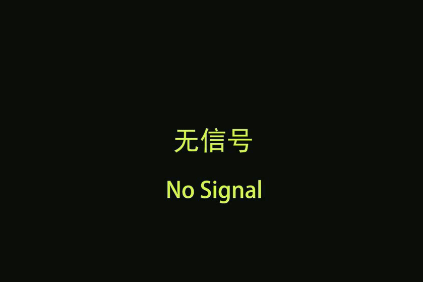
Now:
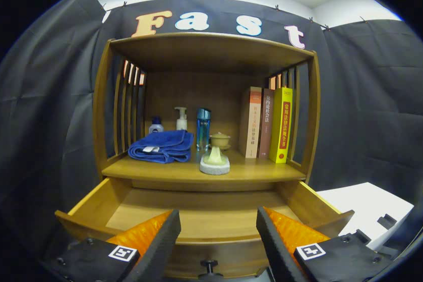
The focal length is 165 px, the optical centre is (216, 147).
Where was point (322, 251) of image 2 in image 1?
moved
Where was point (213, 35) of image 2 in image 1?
out of view
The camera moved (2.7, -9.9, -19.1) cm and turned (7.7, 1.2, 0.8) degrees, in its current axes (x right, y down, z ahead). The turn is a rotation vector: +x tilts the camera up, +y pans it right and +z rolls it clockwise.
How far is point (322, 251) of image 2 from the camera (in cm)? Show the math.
In image 1: it moved, so can't triangulate
Depth ≈ 5.5 cm
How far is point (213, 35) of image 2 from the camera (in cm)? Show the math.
In image 1: out of view, so can't triangulate
Depth ≈ 30.6 cm
